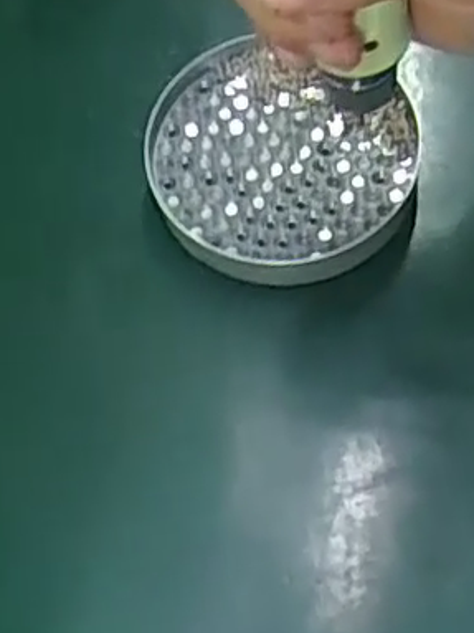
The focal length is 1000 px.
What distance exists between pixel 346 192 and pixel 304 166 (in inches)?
0.85

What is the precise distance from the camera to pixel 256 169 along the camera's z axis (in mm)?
422

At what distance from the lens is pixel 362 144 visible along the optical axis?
1.378 ft

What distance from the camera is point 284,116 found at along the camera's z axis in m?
0.431

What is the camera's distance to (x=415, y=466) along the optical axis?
376 millimetres

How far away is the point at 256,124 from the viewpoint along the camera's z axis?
0.432 metres

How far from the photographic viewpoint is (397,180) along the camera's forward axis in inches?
16.16

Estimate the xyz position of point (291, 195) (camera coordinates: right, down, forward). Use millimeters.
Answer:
(23, -51, 416)

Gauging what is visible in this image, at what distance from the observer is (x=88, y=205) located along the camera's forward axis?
0.500 m

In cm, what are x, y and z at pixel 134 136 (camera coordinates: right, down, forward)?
(-4.9, -8.7, 48.4)

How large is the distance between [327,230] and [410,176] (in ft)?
0.136

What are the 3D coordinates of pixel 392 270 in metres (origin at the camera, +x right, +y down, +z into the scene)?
(0.065, -0.020, 0.413)

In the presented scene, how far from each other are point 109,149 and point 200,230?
10.4 cm

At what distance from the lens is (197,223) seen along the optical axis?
0.413m

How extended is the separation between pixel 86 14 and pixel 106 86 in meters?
0.036

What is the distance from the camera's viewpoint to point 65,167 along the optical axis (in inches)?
19.47
